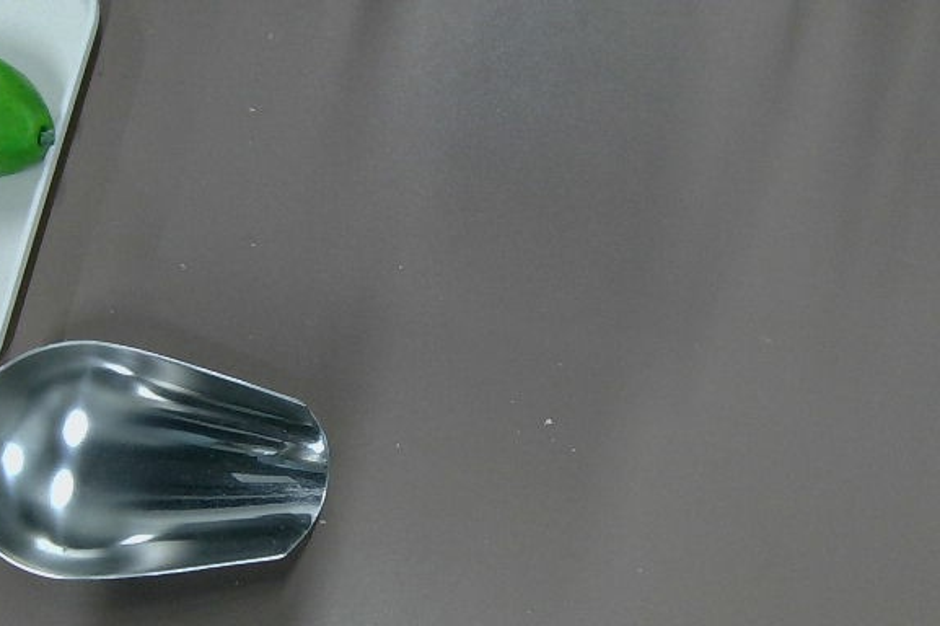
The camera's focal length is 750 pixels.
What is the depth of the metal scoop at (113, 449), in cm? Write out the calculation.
True size ≈ 10.1 cm
Edge pixels: (113, 344), (113, 577)
Size in pixels = 577 − 344 = 233 px
Distance = focal length × true size ÷ size in pixels = 750 × 10.1 ÷ 233 = 32.5 cm
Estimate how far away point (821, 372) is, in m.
0.35
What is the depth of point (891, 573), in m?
0.35
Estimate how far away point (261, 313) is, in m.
0.35
